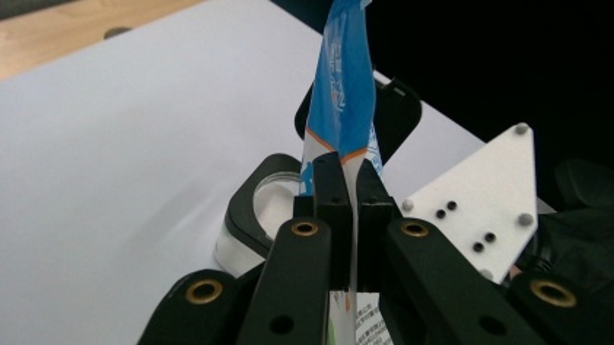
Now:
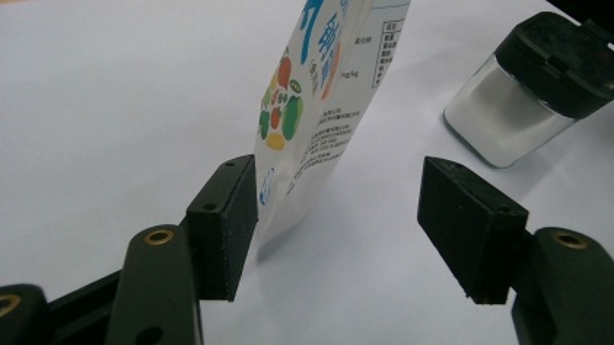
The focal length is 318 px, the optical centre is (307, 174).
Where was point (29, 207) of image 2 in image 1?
out of view
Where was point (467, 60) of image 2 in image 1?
[249, 154]
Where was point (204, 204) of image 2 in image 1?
on the gripper
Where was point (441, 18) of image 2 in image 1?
[220, 103]
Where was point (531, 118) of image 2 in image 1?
hidden
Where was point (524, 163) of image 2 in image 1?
hidden
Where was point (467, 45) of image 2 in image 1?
[249, 133]
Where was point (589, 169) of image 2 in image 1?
hidden
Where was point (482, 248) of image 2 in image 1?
on the gripper
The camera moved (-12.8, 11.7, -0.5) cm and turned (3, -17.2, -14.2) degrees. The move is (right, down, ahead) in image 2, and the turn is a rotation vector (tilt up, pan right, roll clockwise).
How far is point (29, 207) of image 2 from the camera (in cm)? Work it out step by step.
Match in image 1: out of view, so can't triangulate
Depth by eye ~ 15.7 cm
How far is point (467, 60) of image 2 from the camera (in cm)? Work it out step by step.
Match in image 1: (249, 154)
Lens distortion: small
Corrected for the turn = (249, 154) rotated by (-3, 17.2, 14.2) degrees = (349, 169)
Parallax in x = 349 - 467 = -118 px
Pixels from centre = 349 - 307 = 42 px
Depth = (focal length * move right - pixels from centre * move ahead) / parallax = (318 * (-12.8) - 42 * (-0.5)) / (-118) = (-4070.4 - (-21)) / (-118) = -4049.4 / (-118) = 34.3 cm
